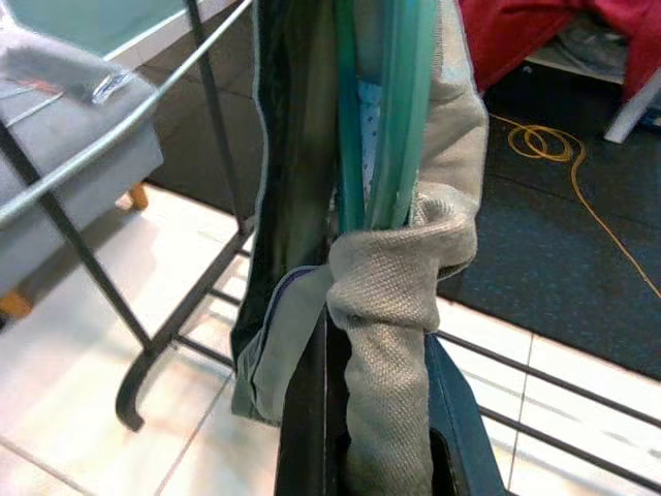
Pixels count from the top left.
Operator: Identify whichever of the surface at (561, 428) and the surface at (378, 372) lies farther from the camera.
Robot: surface at (561, 428)
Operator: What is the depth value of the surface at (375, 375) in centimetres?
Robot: 6.1
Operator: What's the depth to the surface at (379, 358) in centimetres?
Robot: 6.2
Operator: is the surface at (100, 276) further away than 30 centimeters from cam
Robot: yes
